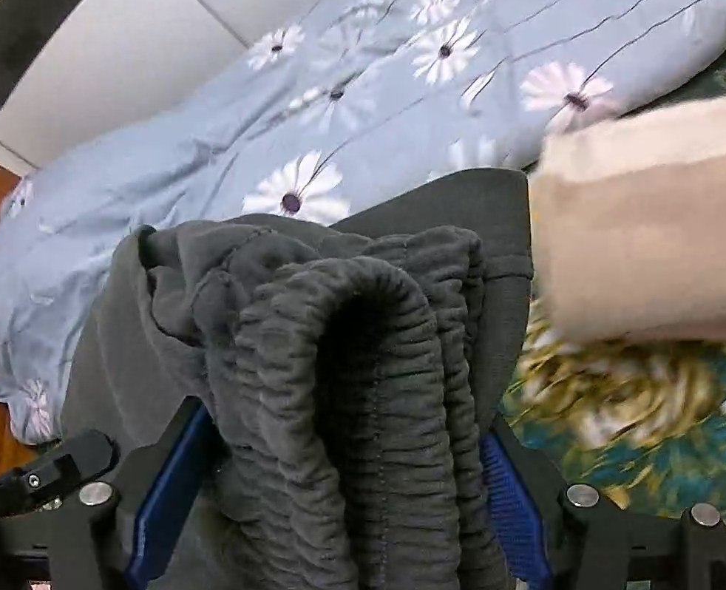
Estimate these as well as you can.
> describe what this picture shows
A gripper with blue pads is holding a dark grey garment with a gathered elastic band, with floral fabric and a folded beige cloth behind it.
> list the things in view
A dark grey garment, two gripper jaws with blue pads, light blue daisy-print fabric, a folded beige cloth and a green and yellow floral fabric.
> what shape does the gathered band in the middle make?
It bends over into an upside-down U.
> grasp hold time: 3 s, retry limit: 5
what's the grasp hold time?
The grasp hold time is 3 s.
> Estimate the camera's range to the spot located at column 584, row 39.
roughly 56.6cm
> When you look at this photo, can you tell me which of the two, the gathered elastic waistband located at column 363, row 427 or the folded beige garment located at column 687, row 234, is positioned farther away from the camera that took it?
the folded beige garment
